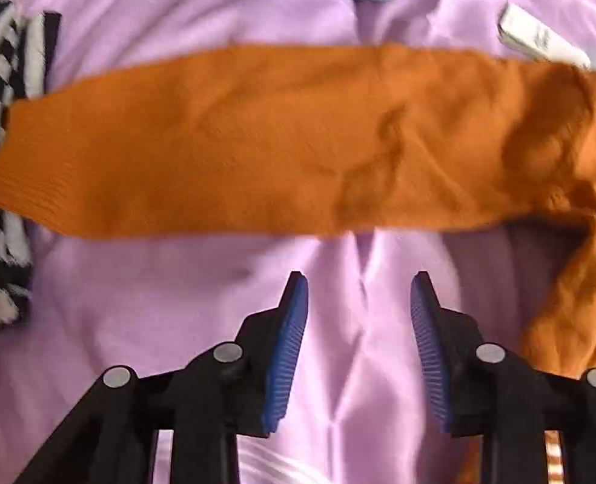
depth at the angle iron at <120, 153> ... Not in view
